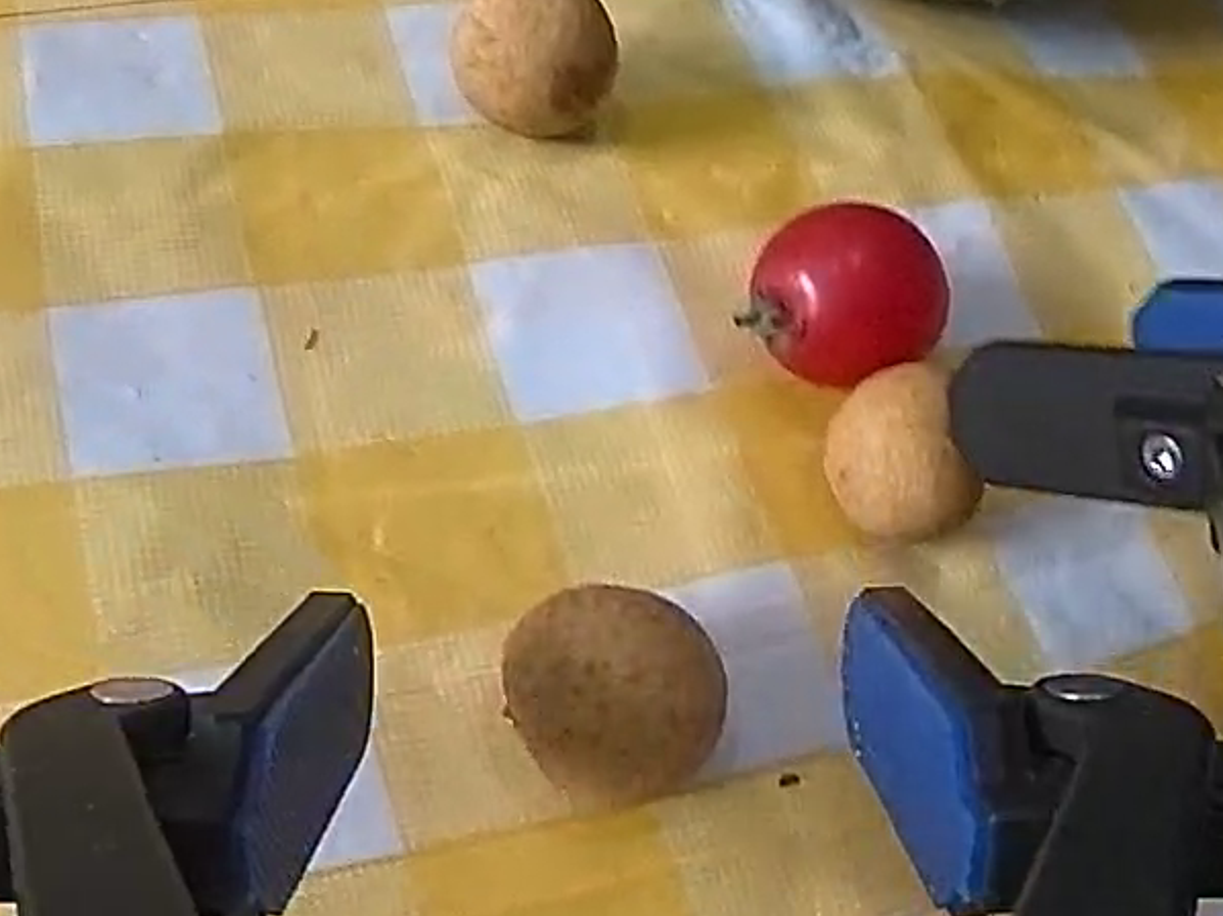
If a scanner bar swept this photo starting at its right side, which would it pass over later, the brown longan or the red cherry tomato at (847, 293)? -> the brown longan
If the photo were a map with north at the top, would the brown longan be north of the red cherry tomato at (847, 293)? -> no
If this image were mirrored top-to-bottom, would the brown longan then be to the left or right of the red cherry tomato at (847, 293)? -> left
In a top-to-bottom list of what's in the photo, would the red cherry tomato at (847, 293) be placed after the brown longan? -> no
